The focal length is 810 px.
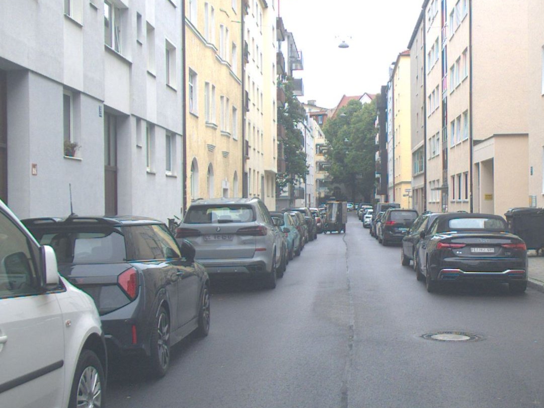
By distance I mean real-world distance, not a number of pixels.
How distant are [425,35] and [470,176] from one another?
21915 mm

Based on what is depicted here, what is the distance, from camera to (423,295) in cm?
1386

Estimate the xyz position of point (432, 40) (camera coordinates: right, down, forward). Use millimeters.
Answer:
(10496, -10280, 52791)

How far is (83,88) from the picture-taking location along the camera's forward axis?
18.2 meters

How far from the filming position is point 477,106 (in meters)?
35.3

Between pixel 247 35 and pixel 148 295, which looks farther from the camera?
pixel 247 35

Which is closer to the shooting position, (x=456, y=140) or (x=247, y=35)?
(x=456, y=140)

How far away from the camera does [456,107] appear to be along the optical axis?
4087cm

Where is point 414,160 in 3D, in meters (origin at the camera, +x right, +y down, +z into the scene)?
(11.92, -3.44, 67.21)

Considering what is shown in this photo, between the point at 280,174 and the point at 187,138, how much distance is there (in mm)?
44099

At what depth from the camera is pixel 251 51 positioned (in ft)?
172

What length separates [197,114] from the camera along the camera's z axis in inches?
1303

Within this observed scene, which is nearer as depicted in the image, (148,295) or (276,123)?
(148,295)

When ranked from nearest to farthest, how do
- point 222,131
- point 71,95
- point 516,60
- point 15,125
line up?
1. point 15,125
2. point 71,95
3. point 516,60
4. point 222,131

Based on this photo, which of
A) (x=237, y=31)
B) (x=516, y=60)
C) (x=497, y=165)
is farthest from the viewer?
(x=237, y=31)

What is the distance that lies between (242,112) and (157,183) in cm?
2172

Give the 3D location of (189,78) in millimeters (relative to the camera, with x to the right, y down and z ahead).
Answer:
(-3086, -4518, 31226)

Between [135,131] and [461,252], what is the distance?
11512 mm

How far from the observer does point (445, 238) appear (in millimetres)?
13971

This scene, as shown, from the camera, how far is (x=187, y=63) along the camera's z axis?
30.7 metres

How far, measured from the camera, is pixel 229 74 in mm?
40648

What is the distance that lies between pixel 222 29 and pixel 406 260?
20.2 meters

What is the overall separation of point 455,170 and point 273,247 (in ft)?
90.9
